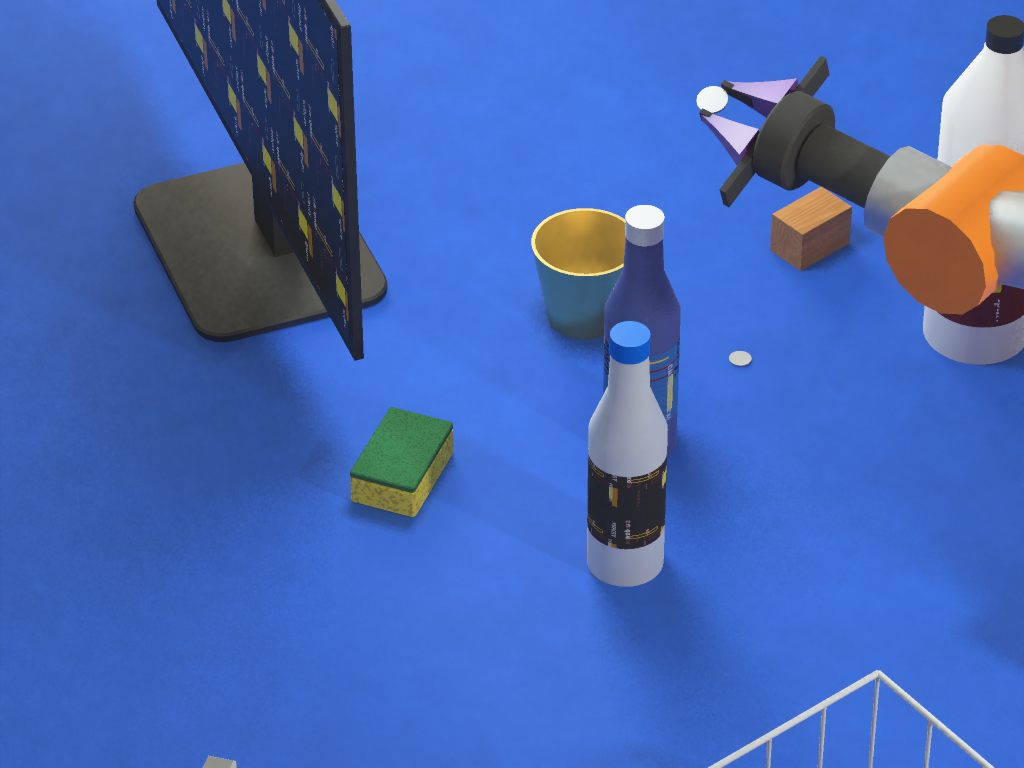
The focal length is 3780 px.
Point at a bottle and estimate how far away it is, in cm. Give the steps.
Location: (627, 467)
Opposite edges: (588, 453), (666, 454)
Size in the image = sqrt((666 - 588)^2 + (454 - 453)^2) = 78 px
True size ≈ 5.9 cm
Depth = focal length * true size / size in the image = 3780 * 5.9 / 78 = 285.9 cm
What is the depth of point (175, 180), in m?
3.298
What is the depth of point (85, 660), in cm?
286.7
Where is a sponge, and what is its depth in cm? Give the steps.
Location: (402, 461)
Opposite edges: (368, 441), (435, 481)
Size in the image = sqrt((435 - 368)^2 + (481 - 441)^2) = 78 px
True size ≈ 6.2 cm
Depth = focal length * true size / size in the image = 3780 * 6.2 / 78 = 300.5 cm
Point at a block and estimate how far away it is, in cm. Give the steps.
Location: (810, 228)
Opposite edges: (795, 201), (826, 255)
Size in the image = sqrt((826 - 795)^2 + (255 - 201)^2) = 62 px
True size ≈ 5.3 cm
Depth = focal length * true size / size in the image = 3780 * 5.3 / 62 = 323.1 cm
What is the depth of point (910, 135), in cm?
336.0
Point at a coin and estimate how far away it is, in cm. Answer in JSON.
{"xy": [712, 99], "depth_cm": 278.8}
